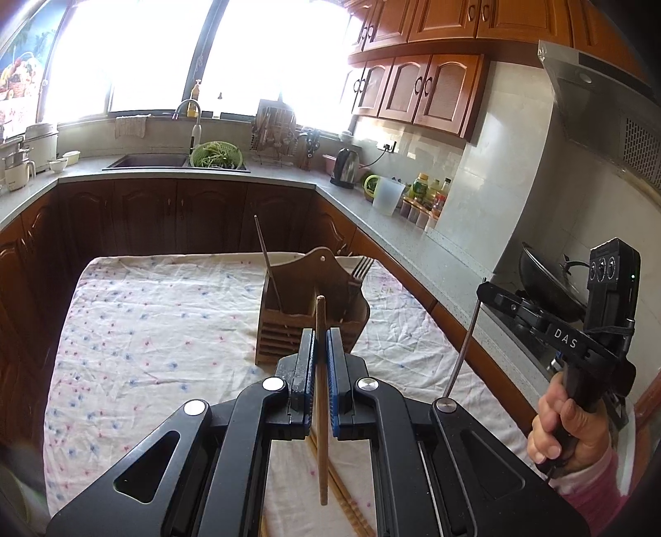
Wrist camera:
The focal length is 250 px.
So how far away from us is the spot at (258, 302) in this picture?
Around 50.0 centimeters

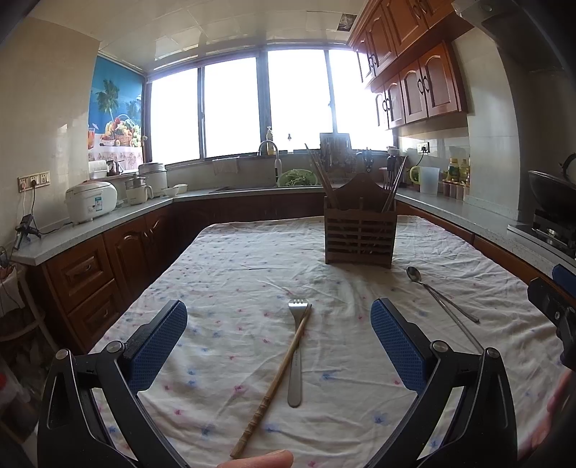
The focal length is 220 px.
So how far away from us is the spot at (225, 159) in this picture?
Around 190.9 centimeters

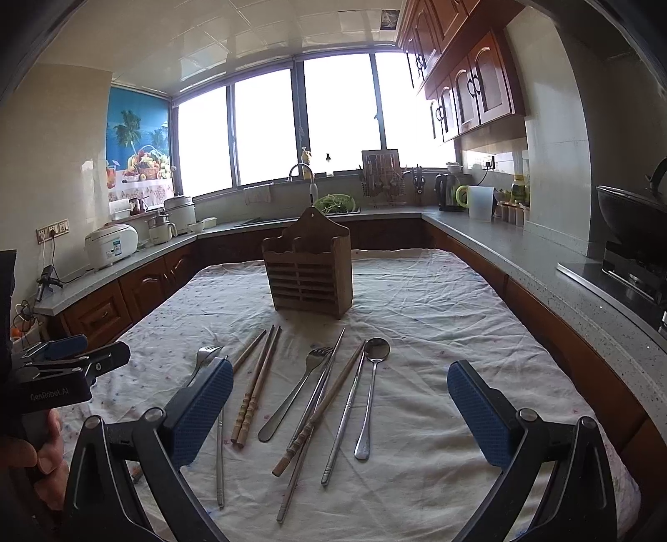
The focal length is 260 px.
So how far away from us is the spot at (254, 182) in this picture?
Around 208.9 centimeters

